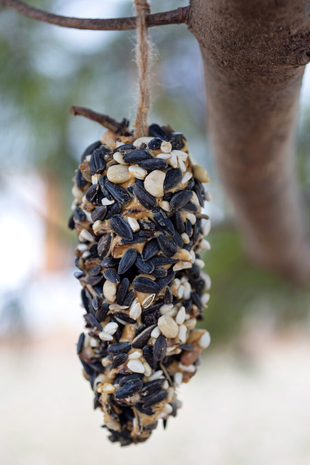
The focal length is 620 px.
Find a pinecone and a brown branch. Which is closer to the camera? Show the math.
Pinecone: at (139, 275), depth ≈ 23.7 cm
Brown branch: at (101, 120), depth ≈ 26.2 cm
Depths: 23.7 < 26.2
Closer to the camera: pinecone
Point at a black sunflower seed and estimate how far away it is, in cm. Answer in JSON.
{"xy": [140, 236], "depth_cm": 23.6}
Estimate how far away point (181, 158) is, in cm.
24.3
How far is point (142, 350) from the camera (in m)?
0.24
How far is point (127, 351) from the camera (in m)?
0.24
